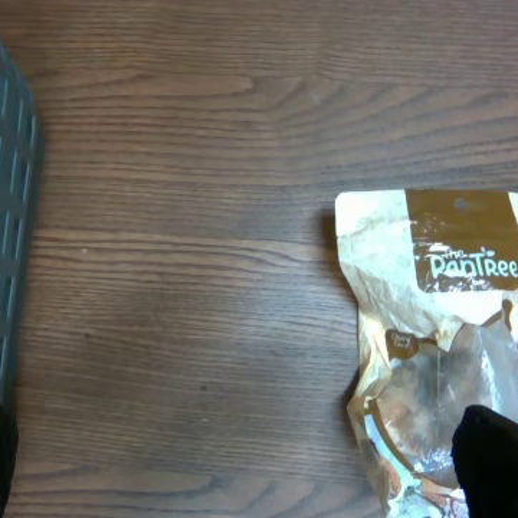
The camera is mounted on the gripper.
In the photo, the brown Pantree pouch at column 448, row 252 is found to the right of the gripper.
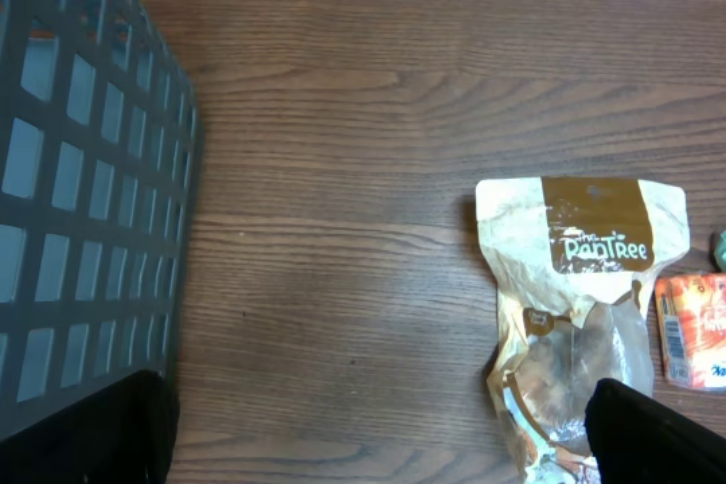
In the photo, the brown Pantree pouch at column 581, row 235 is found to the right of the gripper.
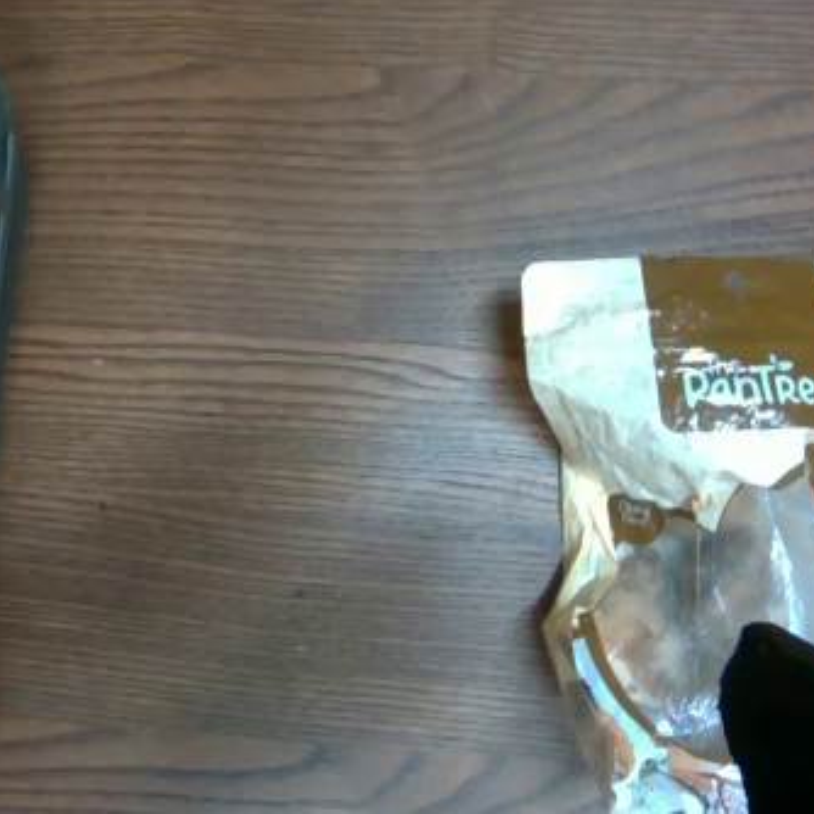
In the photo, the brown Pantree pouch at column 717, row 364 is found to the right of the gripper.
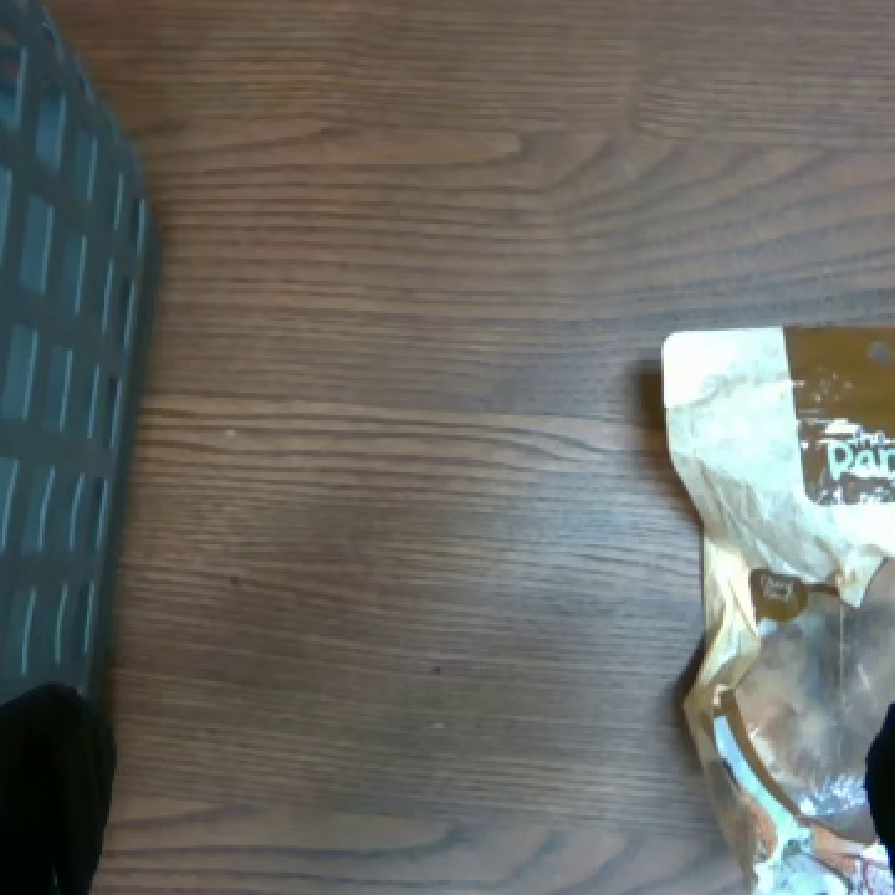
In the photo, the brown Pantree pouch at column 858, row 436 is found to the right of the gripper.
